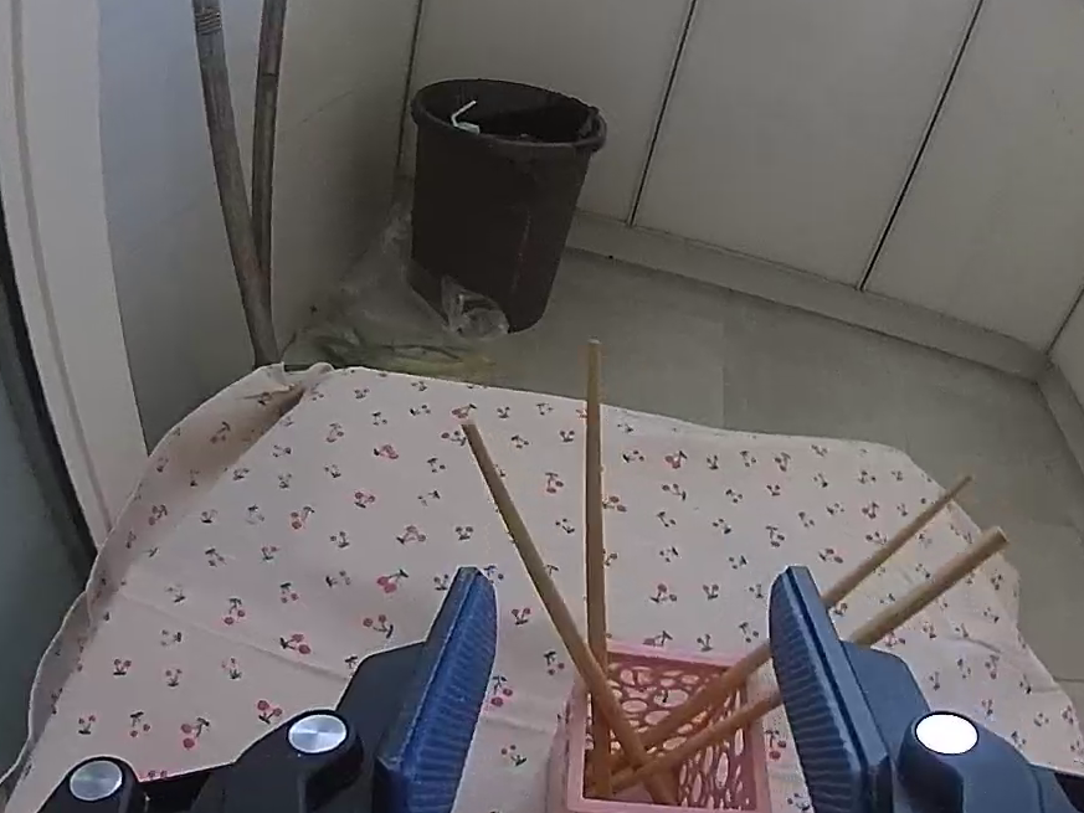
- Holding the camera still, in which sideways direction must the cherry-print cloth at x=340, y=547 be moved to be centred in the image?
- right
- Answer right or left: where is the cherry-print cloth at x=340, y=547 relative to the pink lattice holder at x=659, y=777 in the photo?
- left
- With respect to the image's vertical axis, is the dark bin at x=502, y=200 displaced down or up from the pink lattice holder at x=659, y=777?
- up
- Is the dark bin at x=502, y=200 narrow enough to fit between gripper fingers that open to 95 mm?
- no
- In comparison to the pink lattice holder at x=659, y=777, how is the dark bin at x=502, y=200 placed relative to the camera: farther or closer?
- farther
